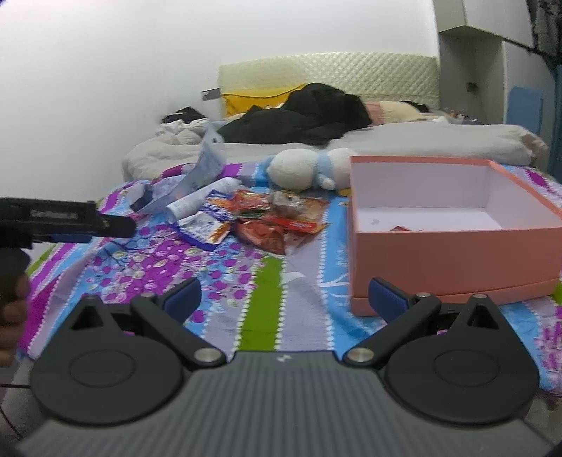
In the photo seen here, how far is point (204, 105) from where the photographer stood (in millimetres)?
2068

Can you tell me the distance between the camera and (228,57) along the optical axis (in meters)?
1.852

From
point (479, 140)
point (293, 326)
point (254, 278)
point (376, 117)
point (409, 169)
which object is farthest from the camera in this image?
point (376, 117)

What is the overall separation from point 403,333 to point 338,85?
2.060m

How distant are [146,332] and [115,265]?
44.2 cm

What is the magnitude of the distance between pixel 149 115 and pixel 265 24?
3.856 ft

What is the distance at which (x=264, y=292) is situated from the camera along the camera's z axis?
346 mm

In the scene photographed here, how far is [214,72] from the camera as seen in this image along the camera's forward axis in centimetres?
192.7

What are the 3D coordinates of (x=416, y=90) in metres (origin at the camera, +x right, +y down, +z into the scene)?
(1.033, -1.008, 1.704)

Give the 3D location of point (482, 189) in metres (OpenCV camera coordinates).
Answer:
(0.437, -0.062, 0.455)

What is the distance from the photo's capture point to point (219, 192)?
2.031 ft

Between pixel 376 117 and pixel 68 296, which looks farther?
pixel 376 117

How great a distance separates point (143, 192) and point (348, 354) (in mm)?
620

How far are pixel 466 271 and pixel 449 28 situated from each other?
6.805 feet

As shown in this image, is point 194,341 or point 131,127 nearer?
point 194,341

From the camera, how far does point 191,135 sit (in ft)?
3.605

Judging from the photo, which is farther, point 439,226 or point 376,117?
point 376,117

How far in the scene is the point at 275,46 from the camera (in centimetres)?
178.0

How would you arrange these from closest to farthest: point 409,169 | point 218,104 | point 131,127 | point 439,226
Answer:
1. point 439,226
2. point 409,169
3. point 131,127
4. point 218,104

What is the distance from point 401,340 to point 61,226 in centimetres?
19.8

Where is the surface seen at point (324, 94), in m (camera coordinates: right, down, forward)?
(0.163, -0.521, 1.005)

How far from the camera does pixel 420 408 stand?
35 mm

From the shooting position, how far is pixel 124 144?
1.405 meters
